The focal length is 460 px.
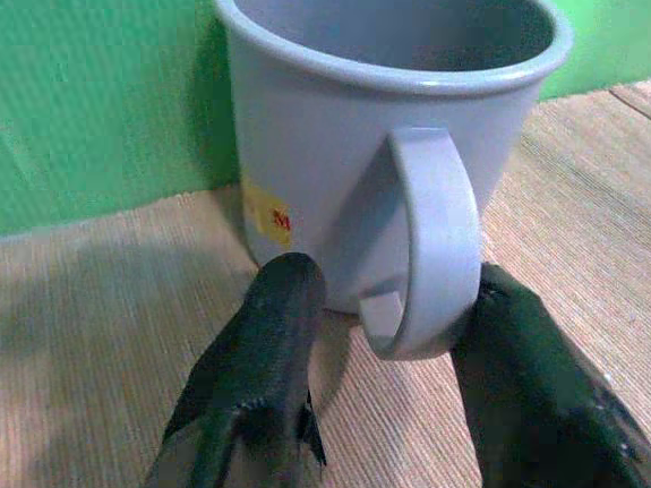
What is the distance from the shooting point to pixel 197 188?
0.186 metres

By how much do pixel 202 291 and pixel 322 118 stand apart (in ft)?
0.286

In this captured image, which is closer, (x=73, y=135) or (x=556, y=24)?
(x=556, y=24)

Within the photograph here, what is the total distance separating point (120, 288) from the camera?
15.9 cm

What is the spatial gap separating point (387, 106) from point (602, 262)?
0.143 metres

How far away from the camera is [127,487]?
0.387 ft

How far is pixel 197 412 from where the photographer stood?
0.208 ft

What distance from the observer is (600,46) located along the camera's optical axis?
0.255 m

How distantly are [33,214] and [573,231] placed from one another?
0.689 ft

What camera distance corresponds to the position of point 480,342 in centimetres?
7.5

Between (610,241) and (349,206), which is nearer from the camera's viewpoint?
(349,206)

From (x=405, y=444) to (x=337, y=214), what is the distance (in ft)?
0.229

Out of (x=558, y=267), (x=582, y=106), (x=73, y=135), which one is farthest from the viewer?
(x=582, y=106)

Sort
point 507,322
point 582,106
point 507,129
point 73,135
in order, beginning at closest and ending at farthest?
point 507,322 < point 507,129 < point 73,135 < point 582,106

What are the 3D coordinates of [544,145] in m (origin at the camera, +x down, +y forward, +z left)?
(-0.052, 0.239, -0.116)

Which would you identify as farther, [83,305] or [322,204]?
[83,305]

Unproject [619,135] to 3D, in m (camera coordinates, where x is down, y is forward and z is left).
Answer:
(-0.061, 0.250, -0.165)

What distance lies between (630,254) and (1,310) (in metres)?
0.234

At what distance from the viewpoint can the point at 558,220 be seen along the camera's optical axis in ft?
0.656

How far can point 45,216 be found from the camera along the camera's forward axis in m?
0.162

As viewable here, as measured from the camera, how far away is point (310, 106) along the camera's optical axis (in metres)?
0.094

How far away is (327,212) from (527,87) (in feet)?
0.174

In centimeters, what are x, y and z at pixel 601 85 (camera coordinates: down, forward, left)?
(-10.1, 28.5, -17.5)
